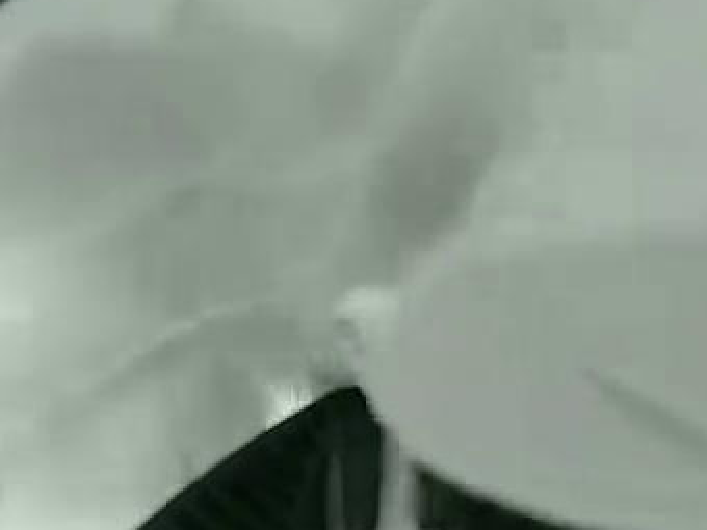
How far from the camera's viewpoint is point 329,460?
130 millimetres

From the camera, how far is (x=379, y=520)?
0.473 ft

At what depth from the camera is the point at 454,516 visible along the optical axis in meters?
0.12

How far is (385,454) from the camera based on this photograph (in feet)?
0.46
